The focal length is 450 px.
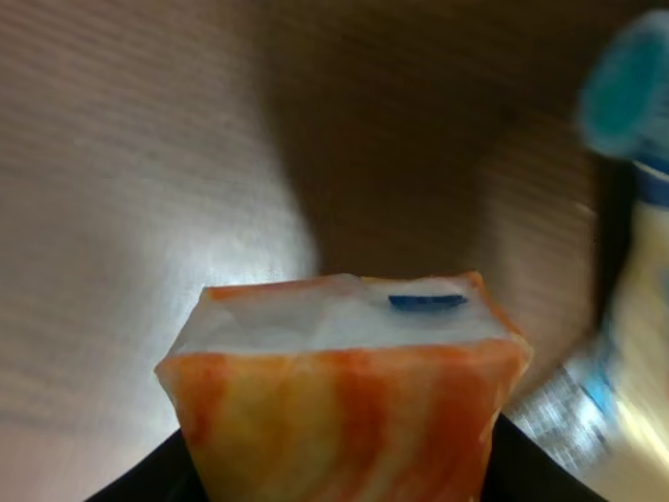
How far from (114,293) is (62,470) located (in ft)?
0.259

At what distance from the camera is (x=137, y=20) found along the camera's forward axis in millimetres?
111

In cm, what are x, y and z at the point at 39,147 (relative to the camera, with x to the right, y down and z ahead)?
(-7.9, -2.8, 12.2)

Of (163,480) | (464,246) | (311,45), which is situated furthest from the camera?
(464,246)

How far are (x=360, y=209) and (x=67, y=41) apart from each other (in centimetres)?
8.6

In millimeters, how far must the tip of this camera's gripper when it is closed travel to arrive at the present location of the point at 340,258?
51

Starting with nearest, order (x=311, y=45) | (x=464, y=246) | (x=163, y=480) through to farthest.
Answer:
(x=163, y=480) → (x=311, y=45) → (x=464, y=246)

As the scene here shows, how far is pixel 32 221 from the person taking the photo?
0.427 feet

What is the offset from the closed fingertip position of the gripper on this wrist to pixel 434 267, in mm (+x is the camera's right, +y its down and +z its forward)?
(29, -29, 41)

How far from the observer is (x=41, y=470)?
0.166 meters

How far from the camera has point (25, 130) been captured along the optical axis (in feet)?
0.397

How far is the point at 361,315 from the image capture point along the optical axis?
0.235ft

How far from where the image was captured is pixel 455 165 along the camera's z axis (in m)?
0.125

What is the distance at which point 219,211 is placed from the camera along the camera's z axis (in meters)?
0.130

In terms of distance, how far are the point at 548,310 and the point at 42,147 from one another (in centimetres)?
15.5

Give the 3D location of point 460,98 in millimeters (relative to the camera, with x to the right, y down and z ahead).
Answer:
(33, -40, 119)

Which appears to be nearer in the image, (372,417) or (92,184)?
(372,417)

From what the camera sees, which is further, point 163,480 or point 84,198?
point 84,198

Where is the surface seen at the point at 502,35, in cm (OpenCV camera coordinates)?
(4.3, -5.5, 11.3)

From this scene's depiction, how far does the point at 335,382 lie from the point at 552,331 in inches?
4.34

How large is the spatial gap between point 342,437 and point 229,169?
8.4 cm

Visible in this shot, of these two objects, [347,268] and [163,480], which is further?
[347,268]

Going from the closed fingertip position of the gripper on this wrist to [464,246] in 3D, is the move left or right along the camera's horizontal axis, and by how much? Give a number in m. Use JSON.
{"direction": "right", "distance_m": 0.038}

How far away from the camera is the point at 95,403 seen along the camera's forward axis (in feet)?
0.506

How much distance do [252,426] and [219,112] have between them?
3.35 inches

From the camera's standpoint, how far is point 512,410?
0.156 m

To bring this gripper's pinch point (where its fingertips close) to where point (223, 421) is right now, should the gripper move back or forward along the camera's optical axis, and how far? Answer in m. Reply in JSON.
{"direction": "back", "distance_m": 0.032}
